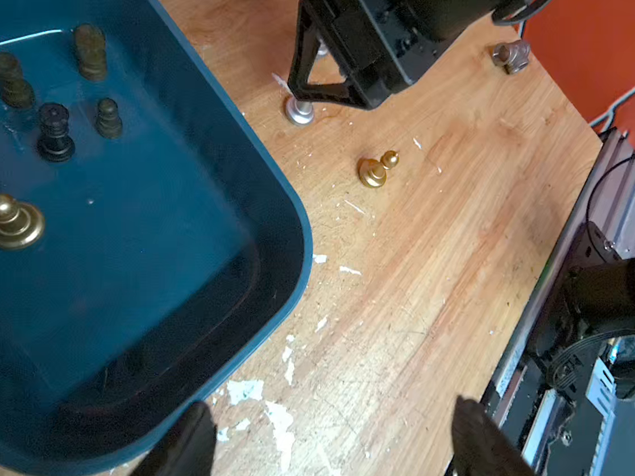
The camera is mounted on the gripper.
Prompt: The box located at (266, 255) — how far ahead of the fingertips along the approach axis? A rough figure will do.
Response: It's 0.16 metres.

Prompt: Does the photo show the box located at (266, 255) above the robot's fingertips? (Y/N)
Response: Y.

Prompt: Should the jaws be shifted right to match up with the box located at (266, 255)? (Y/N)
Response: N

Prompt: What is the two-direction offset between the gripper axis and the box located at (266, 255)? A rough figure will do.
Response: It's 0.04 metres to the left and 0.06 metres down in the gripper's frame.

